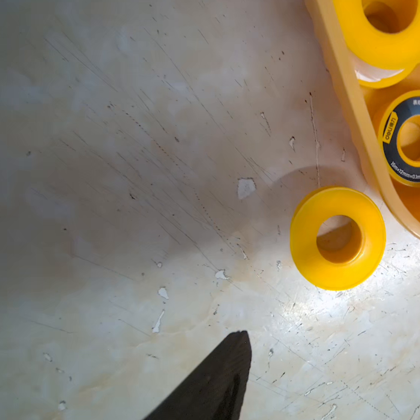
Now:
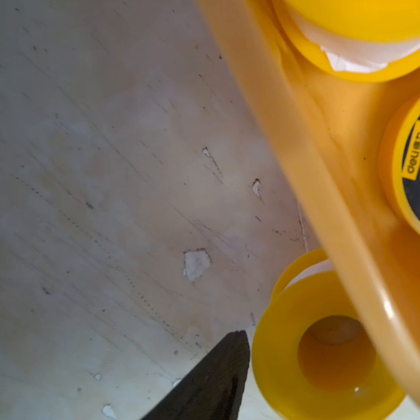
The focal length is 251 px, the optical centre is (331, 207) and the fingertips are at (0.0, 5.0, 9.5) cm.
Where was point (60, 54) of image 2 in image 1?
[175, 38]
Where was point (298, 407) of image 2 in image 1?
[319, 275]
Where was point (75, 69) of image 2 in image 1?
[183, 49]
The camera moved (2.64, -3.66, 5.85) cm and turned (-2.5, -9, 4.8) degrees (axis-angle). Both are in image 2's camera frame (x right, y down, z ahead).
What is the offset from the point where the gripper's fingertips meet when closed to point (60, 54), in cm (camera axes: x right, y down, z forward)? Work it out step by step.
Match in image 1: (175, 38)
Lens distortion: small
Without the rotation = (175, 38) rotated by (2.5, 9, -4.8) degrees = (209, 48)
Shift in x = 209 - 60 = 149 px
Pixels from centre = 209 - 331 = -122 px
Depth = (focal length · move right - pixels from centre · move ahead) / shift = (251 · 2.64 - (-122) · 5.85) / 149 = (662.64 - (-713.7)) / 149 = 1376.34 / 149 = 9.2 cm
Right of the camera ≈ -10.0 cm
Down from the camera ≈ -5.3 cm
From the fingertips = (right, down, depth) - fingertips = (-10.0, -5.3, 9.2) - (0.0, 5.0, 9.5) = (-10.0, -10.3, -0.3) cm
Between the fingers? no
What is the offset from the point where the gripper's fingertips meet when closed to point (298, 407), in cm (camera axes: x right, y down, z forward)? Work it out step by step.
Match in image 1: (319, 275)
Lens distortion: small
Without the rotation = (319, 275) rotated by (2.5, 9, -4.8) degrees = (364, 263)
Shift in y = 263 - 407 = -144 px
Pixels from centre = 263 - 207 = 56 px
Depth = (focal length · move down - pixels from centre · move ahead) / shift = (251 · (-3.66) - 56 · 5.85) / (-144) = (-918.66 - 327.6) / (-144) = -1246.26 / (-144) = 8.7 cm
Right of the camera ≈ -1.2 cm
Down from the camera ≈ 6.5 cm
From the fingertips = (right, down, depth) - fingertips = (-1.2, 6.5, 8.7) - (0.0, 5.0, 9.5) = (-1.2, 1.5, -0.8) cm
Between the fingers? yes
